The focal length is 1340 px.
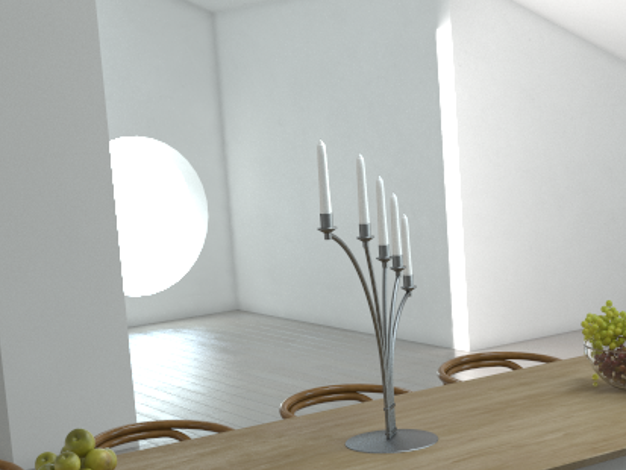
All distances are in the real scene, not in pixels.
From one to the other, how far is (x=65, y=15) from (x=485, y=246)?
3607 mm

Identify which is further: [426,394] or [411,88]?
[411,88]

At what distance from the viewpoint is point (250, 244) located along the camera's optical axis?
1178cm

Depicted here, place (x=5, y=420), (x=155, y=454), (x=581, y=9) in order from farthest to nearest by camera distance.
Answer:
(x=581, y=9), (x=5, y=420), (x=155, y=454)

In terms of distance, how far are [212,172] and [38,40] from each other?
201 inches

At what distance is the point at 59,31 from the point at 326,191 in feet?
13.2

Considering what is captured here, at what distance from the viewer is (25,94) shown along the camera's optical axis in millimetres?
6868

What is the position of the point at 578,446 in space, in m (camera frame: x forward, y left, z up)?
(3.57, -0.71, -0.57)

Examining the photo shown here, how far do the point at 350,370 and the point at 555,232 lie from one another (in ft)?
6.24

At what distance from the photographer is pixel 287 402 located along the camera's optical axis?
4747 mm

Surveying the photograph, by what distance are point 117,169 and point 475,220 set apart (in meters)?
10.4

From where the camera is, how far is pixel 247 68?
1148 centimetres

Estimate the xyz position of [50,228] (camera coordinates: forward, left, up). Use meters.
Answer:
(6.96, 1.35, 0.03)

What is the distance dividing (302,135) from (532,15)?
2.26m

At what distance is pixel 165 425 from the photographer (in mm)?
4568

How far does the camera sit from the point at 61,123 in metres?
6.97

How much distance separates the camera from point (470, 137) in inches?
363

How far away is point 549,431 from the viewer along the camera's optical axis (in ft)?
12.3

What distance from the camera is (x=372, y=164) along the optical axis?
10055 mm

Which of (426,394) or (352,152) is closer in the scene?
(426,394)

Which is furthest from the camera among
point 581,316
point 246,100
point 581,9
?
point 246,100

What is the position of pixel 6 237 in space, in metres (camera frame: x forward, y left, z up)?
(6.84, 1.55, -0.01)
